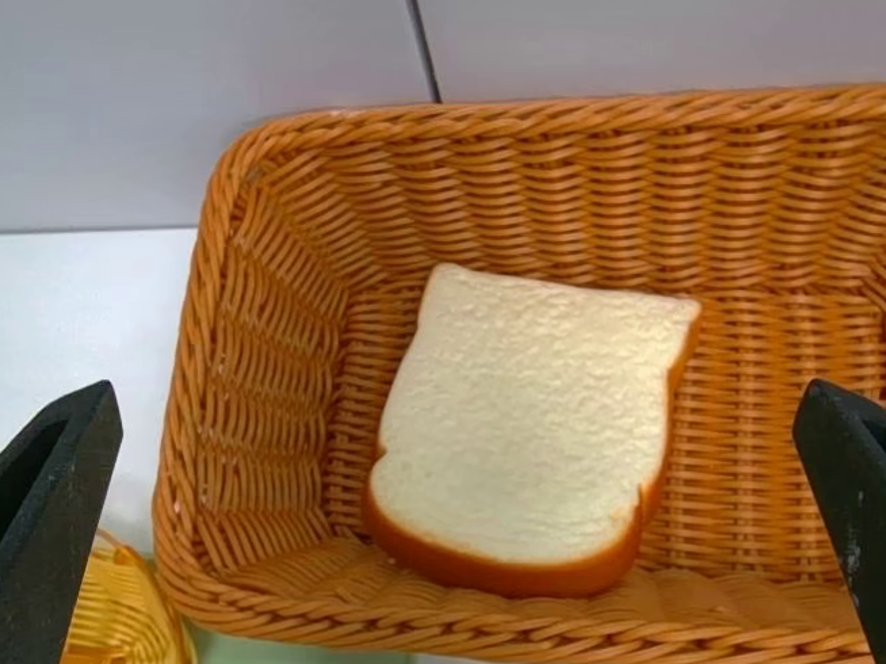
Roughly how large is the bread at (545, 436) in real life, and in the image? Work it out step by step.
True size ~ 10.0 cm
Edge pixels: (387, 400), (662, 463)
Apparent size = sqrt((662 - 387)**2 + (463 - 400)**2) = 282 px
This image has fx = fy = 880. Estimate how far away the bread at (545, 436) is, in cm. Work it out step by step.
Distance = focal length * true size / apparent size = 880 * 10.0 / 282 = 31.2 cm
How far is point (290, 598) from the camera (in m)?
0.295
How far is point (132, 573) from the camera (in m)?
0.359
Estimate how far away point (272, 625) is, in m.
0.290
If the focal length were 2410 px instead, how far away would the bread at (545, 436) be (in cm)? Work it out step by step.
Distance = focal length * true size / apparent size = 2410 * 10.0 / 282 = 85.5 cm
